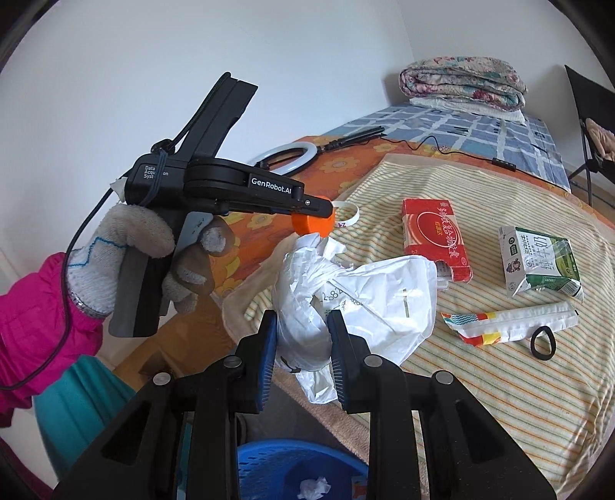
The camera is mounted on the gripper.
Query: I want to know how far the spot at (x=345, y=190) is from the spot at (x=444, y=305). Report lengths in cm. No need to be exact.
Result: 32
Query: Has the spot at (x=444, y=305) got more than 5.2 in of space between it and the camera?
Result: Yes
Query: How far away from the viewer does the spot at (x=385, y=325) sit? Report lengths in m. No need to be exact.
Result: 0.12
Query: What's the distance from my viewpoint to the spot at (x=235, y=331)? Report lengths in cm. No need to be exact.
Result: 29
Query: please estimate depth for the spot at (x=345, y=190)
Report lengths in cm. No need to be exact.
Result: 47
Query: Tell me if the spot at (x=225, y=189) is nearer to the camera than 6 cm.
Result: No
